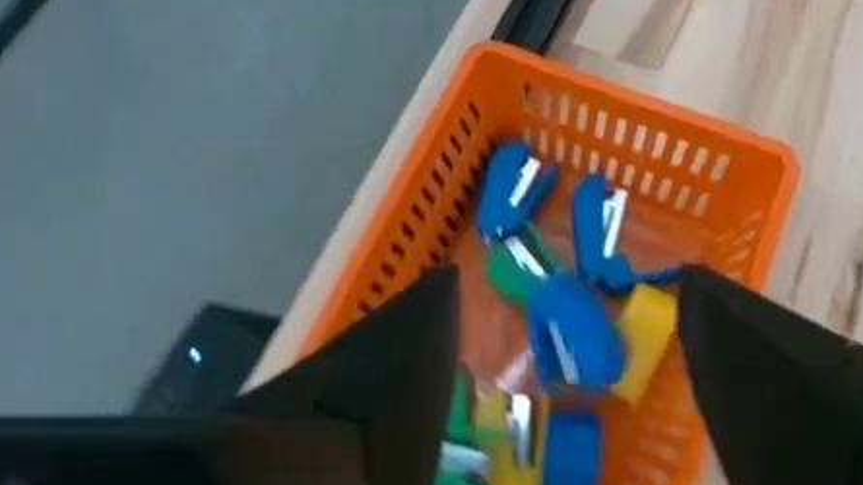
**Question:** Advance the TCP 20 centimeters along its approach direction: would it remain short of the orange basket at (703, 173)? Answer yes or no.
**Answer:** no

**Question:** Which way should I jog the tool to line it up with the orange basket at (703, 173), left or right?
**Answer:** right

